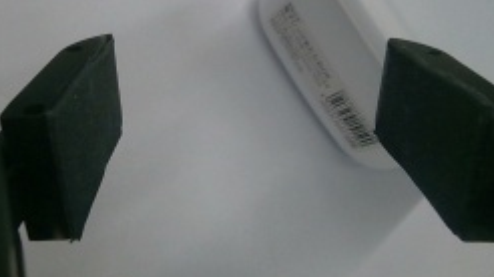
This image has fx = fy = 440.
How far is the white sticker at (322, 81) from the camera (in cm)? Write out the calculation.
Physical span ≈ 6.6 cm
Edge pixels: (280, 13), (363, 146)
Apparent span = √((363 - 280)² + (146 - 13)²) = 157 px
Depth = focal length · physical span / apparent span = 440 · 6.6 / 157 = 18.5 cm
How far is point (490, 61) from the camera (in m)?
0.167
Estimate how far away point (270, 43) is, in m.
0.210
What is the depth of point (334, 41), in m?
0.168
